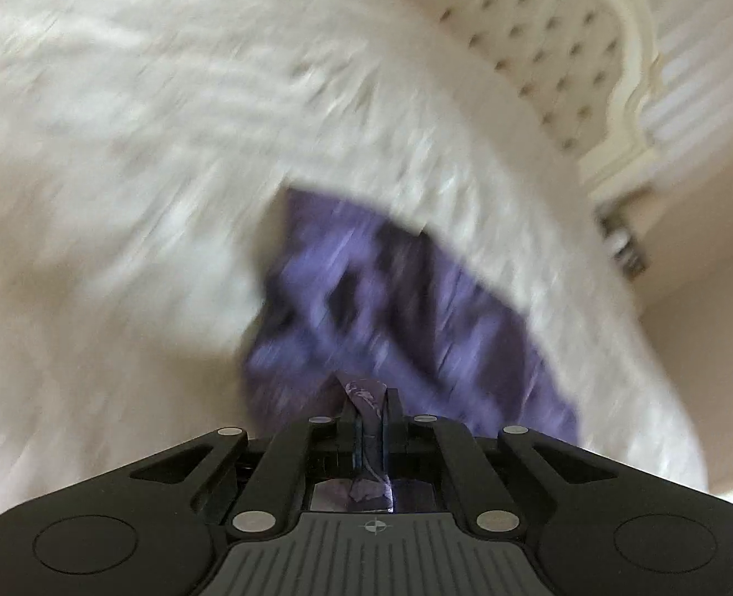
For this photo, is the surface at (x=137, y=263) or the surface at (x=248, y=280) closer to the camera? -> The surface at (x=137, y=263)
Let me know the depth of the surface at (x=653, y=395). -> 0.730m
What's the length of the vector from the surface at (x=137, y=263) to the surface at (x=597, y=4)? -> 1.820m
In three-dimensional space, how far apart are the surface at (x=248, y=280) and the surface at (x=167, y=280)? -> 0.072m
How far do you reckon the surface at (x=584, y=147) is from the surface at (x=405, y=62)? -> 1.251m
